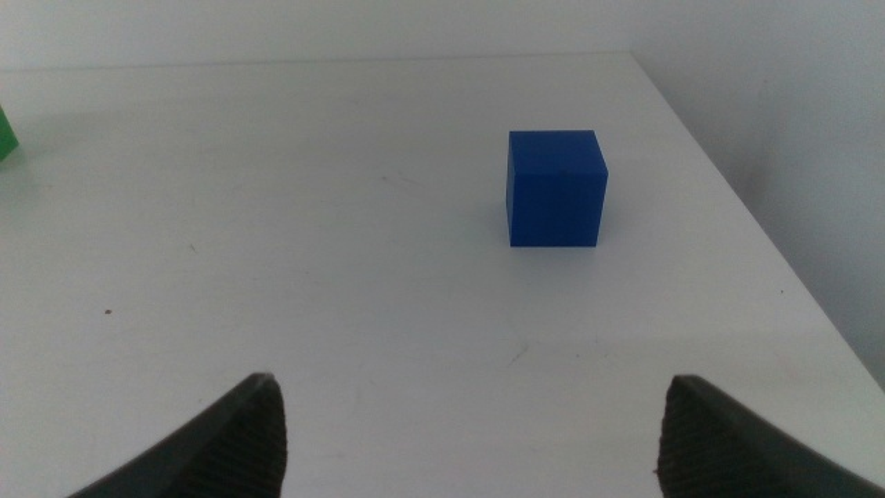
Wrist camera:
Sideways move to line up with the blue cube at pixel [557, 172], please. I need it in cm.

5.5 centimeters to the right

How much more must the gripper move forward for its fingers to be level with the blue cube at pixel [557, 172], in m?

0.235 meters

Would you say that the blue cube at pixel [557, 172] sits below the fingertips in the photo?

no

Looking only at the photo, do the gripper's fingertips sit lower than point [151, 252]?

yes

